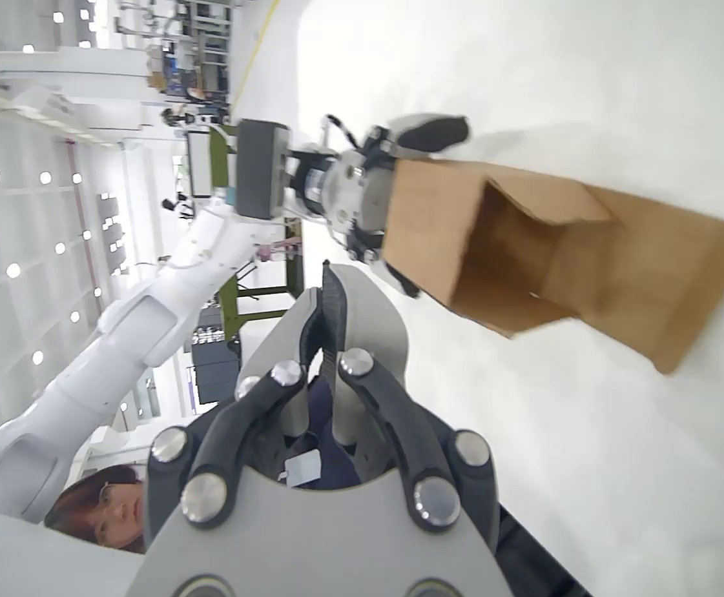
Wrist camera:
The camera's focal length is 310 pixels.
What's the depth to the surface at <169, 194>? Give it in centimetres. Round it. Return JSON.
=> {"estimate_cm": 569}
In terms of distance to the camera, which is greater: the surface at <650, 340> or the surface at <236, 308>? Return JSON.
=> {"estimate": "surface at <236, 308>"}
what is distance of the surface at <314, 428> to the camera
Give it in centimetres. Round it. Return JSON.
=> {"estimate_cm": 83}
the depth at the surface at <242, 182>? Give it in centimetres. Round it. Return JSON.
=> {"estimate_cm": 20}
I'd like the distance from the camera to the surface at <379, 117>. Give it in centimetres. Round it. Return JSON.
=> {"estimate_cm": 36}
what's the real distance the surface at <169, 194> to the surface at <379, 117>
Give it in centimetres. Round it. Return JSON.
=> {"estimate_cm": 688}
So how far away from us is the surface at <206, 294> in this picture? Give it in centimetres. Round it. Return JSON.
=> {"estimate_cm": 41}
